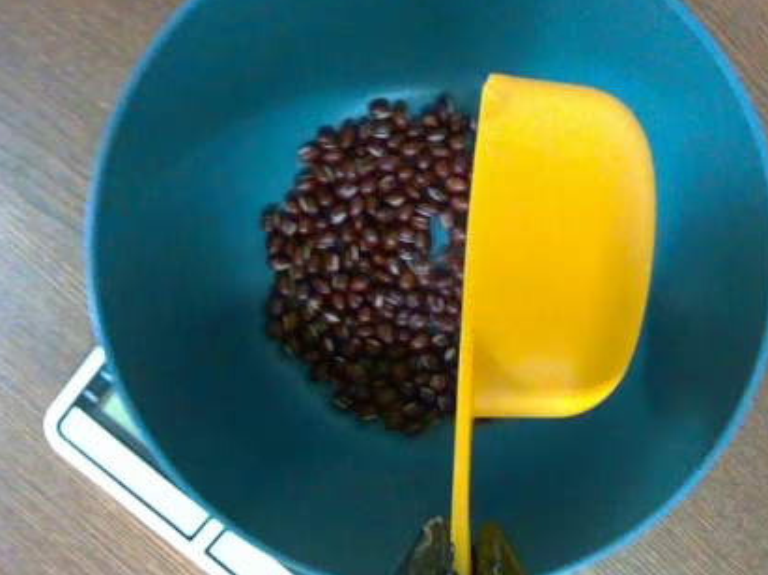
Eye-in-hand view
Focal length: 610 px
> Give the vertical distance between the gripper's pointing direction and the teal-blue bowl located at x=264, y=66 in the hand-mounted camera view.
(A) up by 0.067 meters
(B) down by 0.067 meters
A
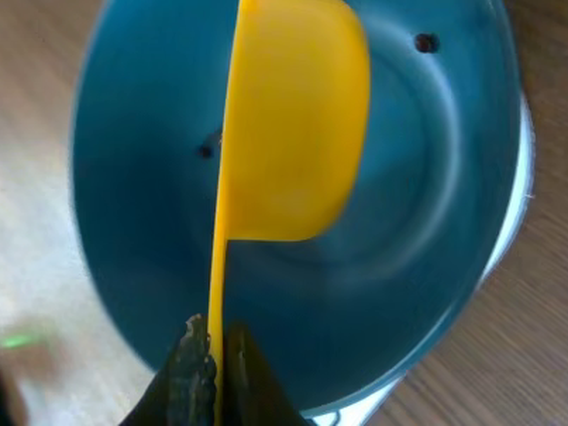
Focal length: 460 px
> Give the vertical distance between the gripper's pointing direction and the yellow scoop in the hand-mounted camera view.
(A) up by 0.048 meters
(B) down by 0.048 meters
A
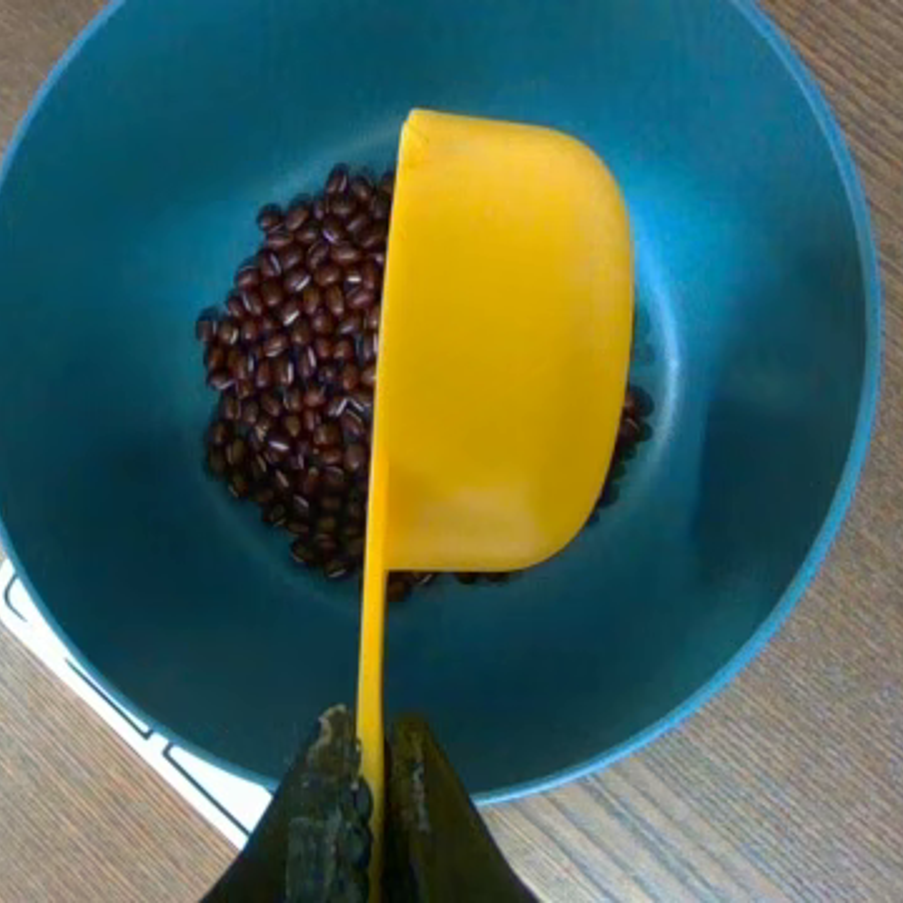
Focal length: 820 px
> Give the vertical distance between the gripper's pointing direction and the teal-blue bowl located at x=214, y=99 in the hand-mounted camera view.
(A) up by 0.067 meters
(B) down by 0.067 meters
A
